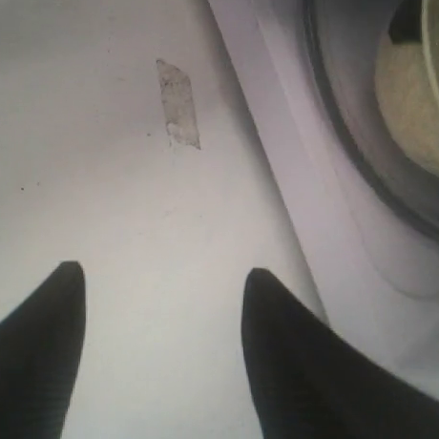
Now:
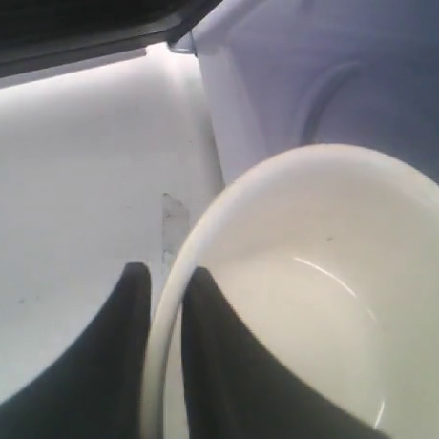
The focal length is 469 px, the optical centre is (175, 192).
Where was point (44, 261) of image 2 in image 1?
[38, 146]
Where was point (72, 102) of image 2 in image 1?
out of view
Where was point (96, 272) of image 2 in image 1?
[98, 152]
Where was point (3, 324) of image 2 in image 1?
[7, 214]
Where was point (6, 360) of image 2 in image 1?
[18, 250]
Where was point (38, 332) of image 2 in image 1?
[47, 219]
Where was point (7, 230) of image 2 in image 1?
out of view
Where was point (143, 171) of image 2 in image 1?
[129, 38]
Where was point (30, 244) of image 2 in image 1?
[18, 130]
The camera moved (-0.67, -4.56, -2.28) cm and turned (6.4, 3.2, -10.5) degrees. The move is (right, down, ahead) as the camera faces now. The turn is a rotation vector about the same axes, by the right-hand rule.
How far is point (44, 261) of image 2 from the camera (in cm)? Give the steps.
Same point in image 1: (38, 146)
Lens distortion: small
With the camera's turn undone = (38, 146) rotated by (-6.4, -3.2, 10.5) degrees = (16, 171)
Shift in y = 171 - 261 = -90 px
Pixels from centre = 171 - 192 = -21 px
Depth = (focal length · move down - pixels from centre · move ahead) / shift = (469 · (-4.56) - (-21) · (-2.28)) / (-90) = (-2138.64 - 47.88) / (-90) = -2186.52 / (-90) = 24.3 cm
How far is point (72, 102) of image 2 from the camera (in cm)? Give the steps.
Same point in image 1: out of view, so can't triangulate
Estimated depth ≈ 26.9 cm
